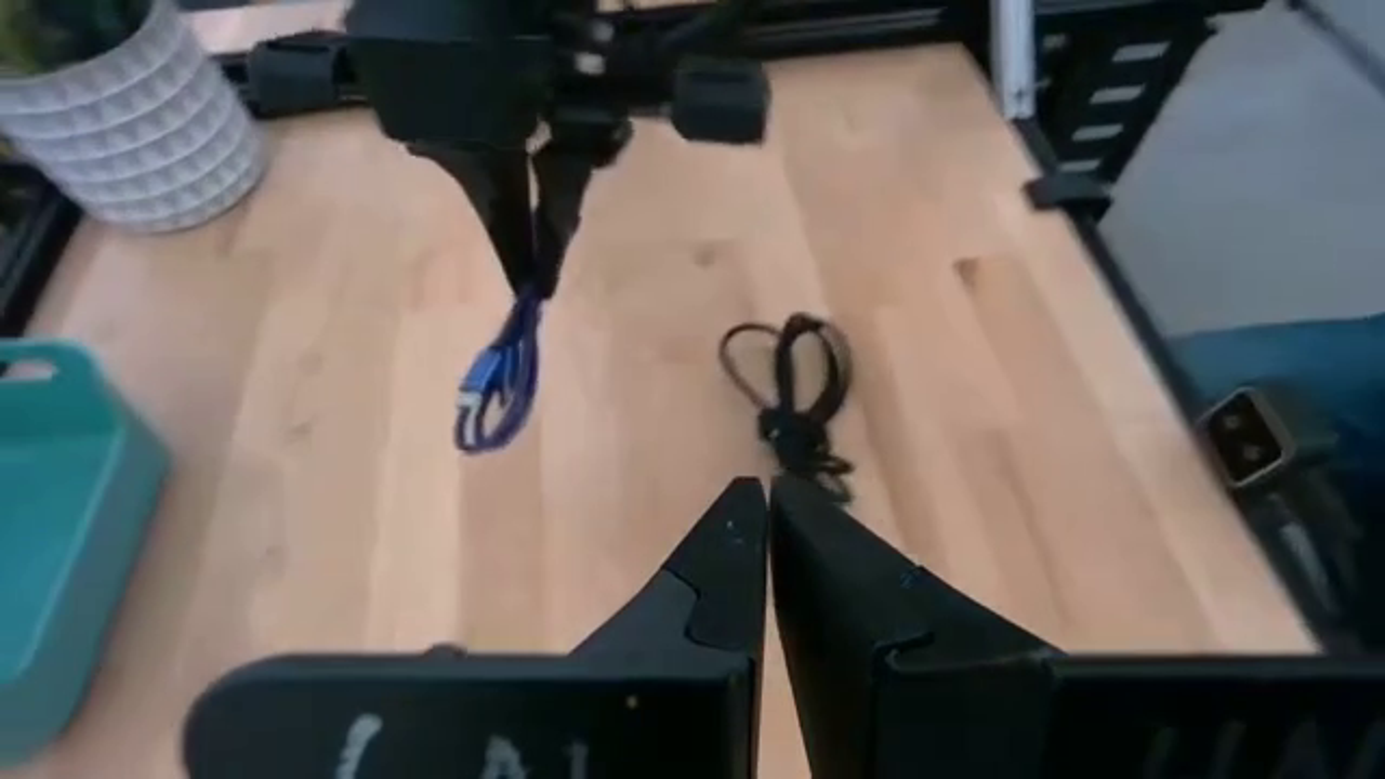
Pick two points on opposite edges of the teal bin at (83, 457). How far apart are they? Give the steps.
Real size ~ 17.0 cm
Edges: (84, 353), (84, 695)
Size in pixels = 695 - 353 = 342 px
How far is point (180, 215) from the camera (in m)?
0.500
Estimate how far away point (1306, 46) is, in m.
2.017
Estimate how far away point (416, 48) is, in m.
0.183
